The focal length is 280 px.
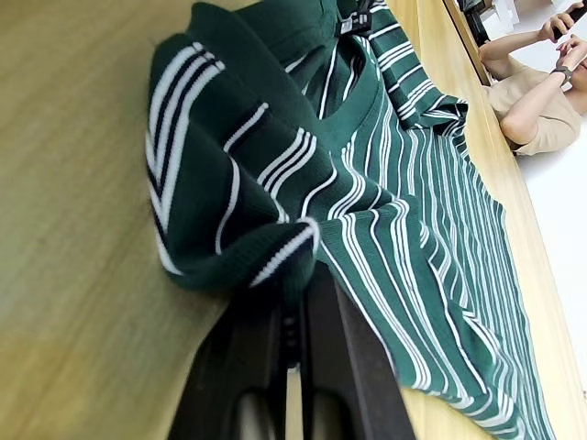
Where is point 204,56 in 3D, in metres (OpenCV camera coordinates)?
(-0.027, -0.055, 0.085)

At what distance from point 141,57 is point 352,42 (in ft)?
0.513

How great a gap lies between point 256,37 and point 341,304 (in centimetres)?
10.3

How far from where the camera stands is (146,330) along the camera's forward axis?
0.260 feet

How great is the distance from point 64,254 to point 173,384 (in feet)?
0.151

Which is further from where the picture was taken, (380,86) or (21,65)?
(380,86)

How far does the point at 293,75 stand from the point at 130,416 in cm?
14.7

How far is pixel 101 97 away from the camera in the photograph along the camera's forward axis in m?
0.087

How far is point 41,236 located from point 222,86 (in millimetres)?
65

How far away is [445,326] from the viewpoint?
180 millimetres

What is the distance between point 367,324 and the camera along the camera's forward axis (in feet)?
0.223

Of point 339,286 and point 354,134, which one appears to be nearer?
point 339,286

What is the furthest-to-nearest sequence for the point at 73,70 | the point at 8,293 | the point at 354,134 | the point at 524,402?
the point at 524,402
the point at 354,134
the point at 73,70
the point at 8,293

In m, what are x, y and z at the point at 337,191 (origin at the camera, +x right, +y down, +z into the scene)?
(0.021, -0.022, 0.132)

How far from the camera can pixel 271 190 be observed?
108 mm

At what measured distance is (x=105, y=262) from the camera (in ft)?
0.254

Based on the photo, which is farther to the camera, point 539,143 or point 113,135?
point 539,143

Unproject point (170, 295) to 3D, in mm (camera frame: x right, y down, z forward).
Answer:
(-38, 18, 85)

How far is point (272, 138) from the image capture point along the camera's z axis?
10.3 cm

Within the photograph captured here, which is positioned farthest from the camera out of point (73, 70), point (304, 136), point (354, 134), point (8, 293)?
point (354, 134)

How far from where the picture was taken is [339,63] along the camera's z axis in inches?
7.13

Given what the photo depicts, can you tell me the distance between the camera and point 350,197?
0.140 meters

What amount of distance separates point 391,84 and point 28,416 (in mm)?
285
